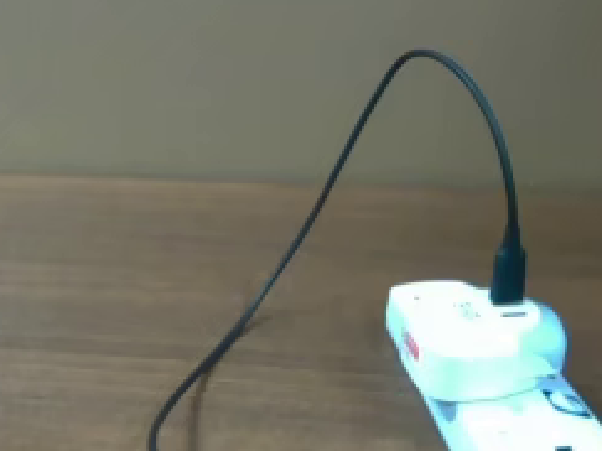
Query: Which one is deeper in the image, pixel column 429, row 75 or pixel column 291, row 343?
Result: pixel column 429, row 75
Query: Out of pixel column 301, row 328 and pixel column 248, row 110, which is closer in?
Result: pixel column 301, row 328
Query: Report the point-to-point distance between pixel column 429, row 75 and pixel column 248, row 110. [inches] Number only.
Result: 5.5
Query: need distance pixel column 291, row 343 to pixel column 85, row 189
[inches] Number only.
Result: 9.9
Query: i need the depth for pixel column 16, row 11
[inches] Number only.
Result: 23.0
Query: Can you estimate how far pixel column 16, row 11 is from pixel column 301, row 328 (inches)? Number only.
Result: 13.0
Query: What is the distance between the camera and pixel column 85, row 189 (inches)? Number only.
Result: 24.2
